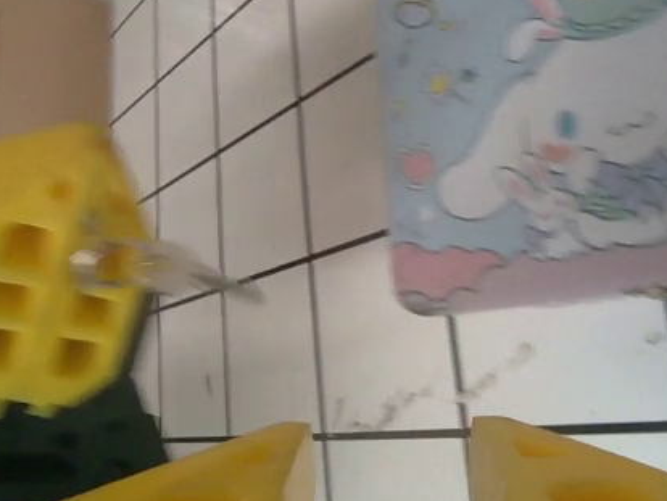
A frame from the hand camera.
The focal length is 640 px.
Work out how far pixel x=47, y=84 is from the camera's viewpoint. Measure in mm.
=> 697 mm
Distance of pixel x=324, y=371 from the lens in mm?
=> 359 mm
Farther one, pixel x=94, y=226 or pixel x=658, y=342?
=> pixel x=658, y=342
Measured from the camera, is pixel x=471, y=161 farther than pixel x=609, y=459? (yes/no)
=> yes
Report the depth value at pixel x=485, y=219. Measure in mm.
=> 189 mm
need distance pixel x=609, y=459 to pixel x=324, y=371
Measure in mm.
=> 290 mm
